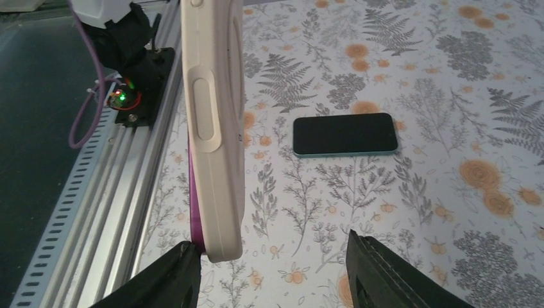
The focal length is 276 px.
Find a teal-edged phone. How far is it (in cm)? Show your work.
Position in the image: (344, 135)
Edges: (292, 137), (396, 133)
Apparent span = sqrt((396 - 292)**2 + (137 - 133)**2) = 104 px
Real span ~ 14.7 cm
Depth = focal length * real span / apparent span = 276 * 14.7 / 104 = 39.0 cm
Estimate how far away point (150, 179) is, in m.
0.41
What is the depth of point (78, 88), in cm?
54.7
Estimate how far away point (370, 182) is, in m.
0.37
